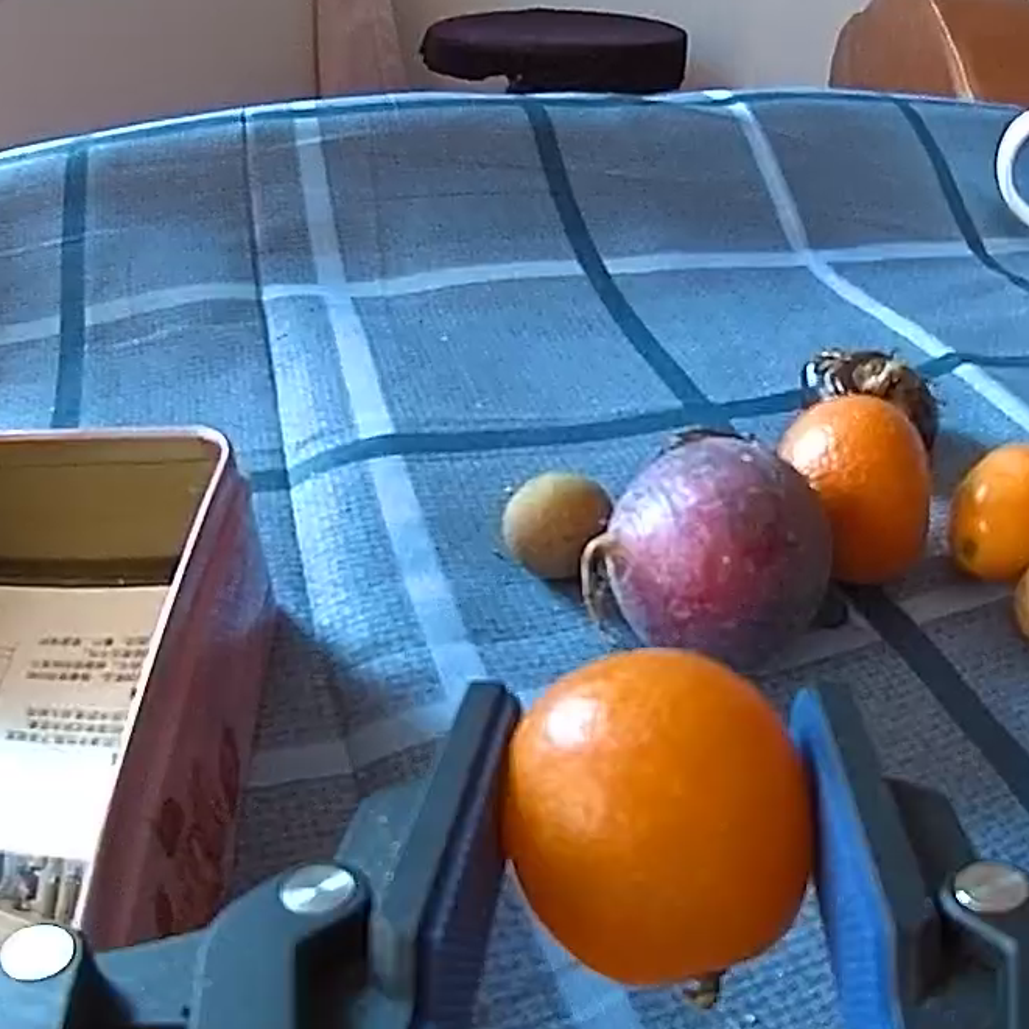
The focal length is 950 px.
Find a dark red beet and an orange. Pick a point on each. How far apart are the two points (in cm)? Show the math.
Dark red beet: pixel (712, 558), depth ≈ 19.0 cm
Orange: pixel (651, 790), depth ≈ 9.4 cm
Gap across the image ≈ 1.9 cm
Depth gap = 19.0 − 9.4 = 9.6 cm
Total distance = √(gap across the image² + depth gap²) = √(1.9² + 9.6²) = 9.8 cm
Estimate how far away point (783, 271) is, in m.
0.41
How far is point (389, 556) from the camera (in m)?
0.23
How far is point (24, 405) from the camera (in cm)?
27.6
